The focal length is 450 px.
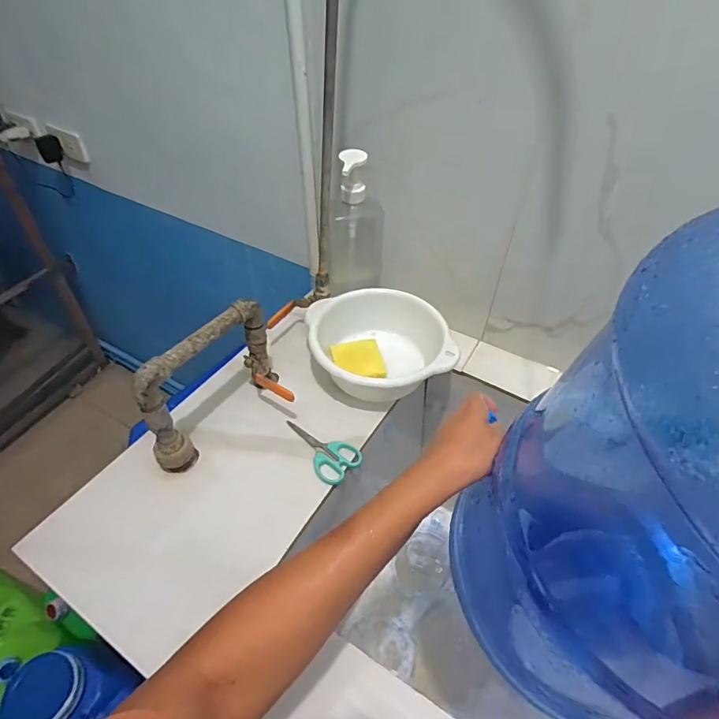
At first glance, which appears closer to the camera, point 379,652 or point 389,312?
point 389,312

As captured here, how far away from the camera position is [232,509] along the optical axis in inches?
27.58

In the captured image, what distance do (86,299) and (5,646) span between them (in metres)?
1.235

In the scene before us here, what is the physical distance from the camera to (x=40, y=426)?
165.5 cm

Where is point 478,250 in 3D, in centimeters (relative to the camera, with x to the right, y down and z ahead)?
(17.8, -16.4, 67.8)

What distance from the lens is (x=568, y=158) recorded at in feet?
1.764

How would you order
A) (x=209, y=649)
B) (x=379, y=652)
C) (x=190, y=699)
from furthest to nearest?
(x=379, y=652) > (x=209, y=649) > (x=190, y=699)

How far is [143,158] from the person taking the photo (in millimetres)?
1283

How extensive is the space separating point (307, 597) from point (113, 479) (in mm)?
396

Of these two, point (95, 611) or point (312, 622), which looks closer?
point (312, 622)

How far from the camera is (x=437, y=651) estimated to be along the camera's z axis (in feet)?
2.621

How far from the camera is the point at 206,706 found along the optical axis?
0.272m

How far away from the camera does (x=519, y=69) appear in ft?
1.756

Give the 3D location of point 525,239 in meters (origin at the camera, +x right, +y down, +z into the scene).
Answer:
(0.229, -0.166, 0.625)

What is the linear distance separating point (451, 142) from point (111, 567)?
28.79 inches

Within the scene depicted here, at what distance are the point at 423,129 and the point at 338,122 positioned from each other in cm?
13.1

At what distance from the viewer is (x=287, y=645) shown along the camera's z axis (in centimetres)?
30.6

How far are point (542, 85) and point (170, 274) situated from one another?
4.878ft

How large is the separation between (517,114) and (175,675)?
2.128ft

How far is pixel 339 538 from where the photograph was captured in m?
0.340

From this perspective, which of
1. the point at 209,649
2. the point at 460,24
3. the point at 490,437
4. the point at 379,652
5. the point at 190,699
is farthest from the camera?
the point at 379,652

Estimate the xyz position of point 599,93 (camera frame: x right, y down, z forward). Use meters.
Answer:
(0.310, -0.344, 0.585)

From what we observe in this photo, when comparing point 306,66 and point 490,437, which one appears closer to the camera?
point 490,437
